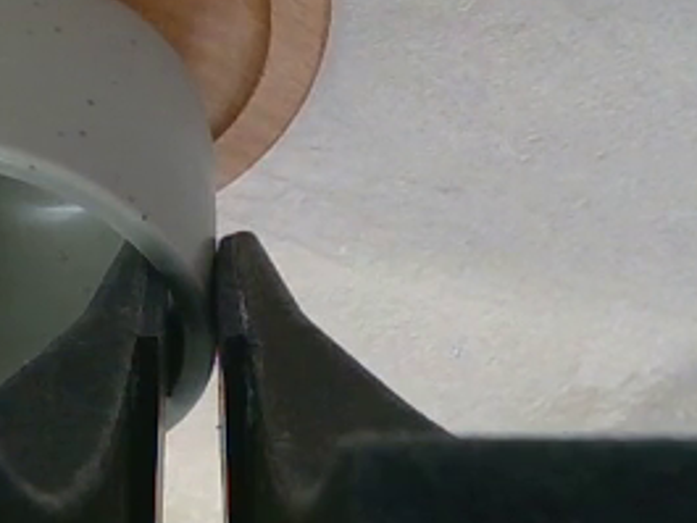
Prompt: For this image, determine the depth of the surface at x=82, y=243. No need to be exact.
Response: 7 inches

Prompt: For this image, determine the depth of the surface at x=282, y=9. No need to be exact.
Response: 7 inches

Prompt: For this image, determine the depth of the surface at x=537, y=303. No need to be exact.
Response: 9 inches

